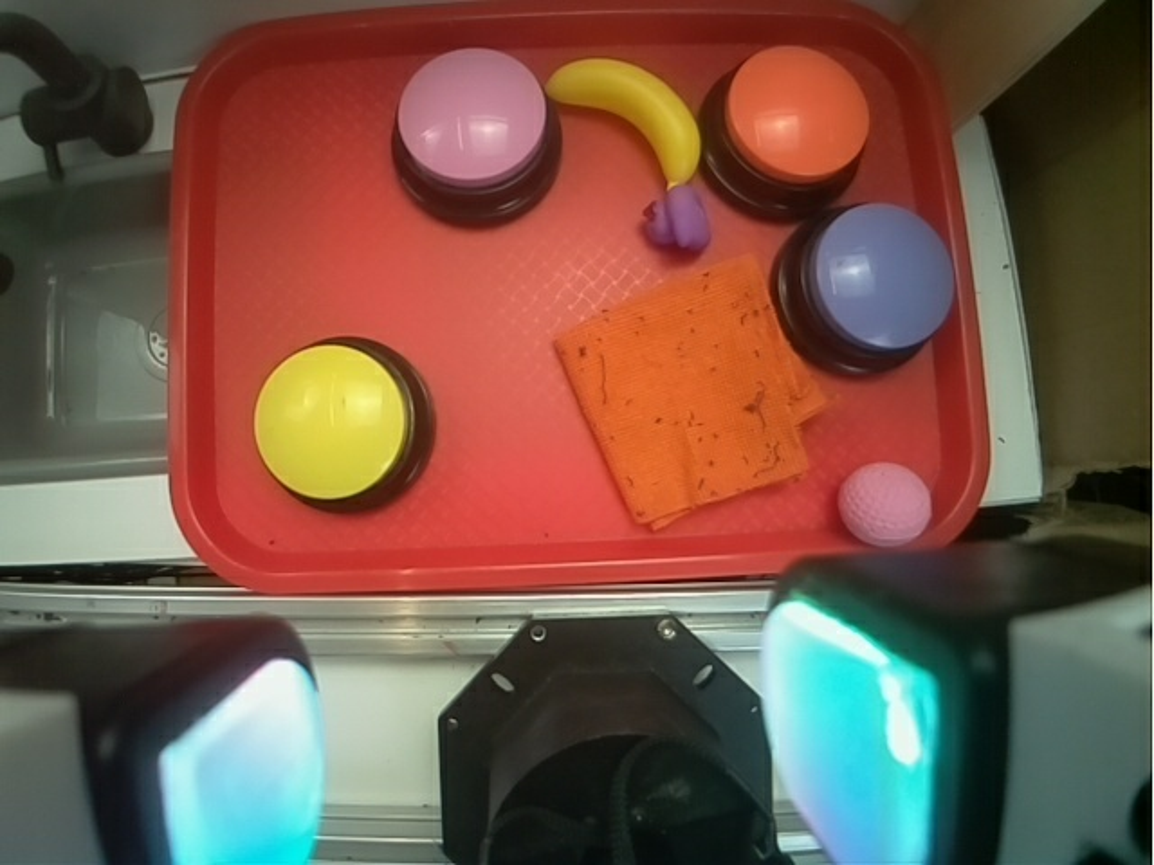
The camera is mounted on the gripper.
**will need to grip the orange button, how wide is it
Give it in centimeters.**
7.2

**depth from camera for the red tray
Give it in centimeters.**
30.9

